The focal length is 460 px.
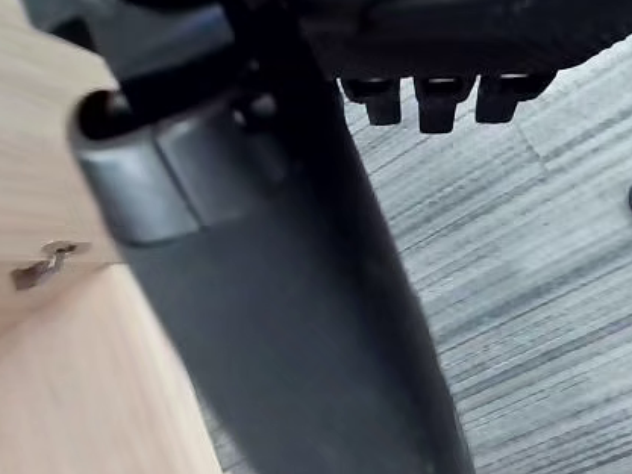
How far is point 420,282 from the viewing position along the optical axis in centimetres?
58.6

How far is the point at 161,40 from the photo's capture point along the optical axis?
0.047m

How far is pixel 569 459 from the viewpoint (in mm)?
506

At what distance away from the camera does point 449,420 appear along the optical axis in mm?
82

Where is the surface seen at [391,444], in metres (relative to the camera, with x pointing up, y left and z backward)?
(-0.032, -0.012, -0.073)

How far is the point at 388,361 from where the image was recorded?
68 millimetres

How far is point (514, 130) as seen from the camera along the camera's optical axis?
538mm

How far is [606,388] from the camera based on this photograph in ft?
1.608

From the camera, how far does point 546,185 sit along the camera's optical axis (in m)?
0.520

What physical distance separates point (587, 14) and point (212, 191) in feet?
0.160

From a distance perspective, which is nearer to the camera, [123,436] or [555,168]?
[555,168]

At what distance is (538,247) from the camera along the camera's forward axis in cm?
52.3

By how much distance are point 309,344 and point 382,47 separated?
0.041m

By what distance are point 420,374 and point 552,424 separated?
54.6cm

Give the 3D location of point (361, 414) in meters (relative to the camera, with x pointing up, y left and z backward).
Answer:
(-0.026, -0.007, -0.069)

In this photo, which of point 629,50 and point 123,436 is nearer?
point 629,50

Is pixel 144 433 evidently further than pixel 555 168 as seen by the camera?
Yes

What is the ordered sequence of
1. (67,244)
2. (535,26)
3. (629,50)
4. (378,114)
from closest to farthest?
(535,26) < (378,114) < (629,50) < (67,244)

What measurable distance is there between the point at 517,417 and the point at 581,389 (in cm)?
7.9

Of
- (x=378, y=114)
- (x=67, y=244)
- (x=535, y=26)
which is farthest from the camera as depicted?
(x=67, y=244)

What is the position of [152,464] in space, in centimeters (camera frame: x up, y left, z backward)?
(-29.0, 20.7, -63.8)

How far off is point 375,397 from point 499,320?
52.5cm

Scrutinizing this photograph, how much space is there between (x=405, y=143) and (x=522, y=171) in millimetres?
155
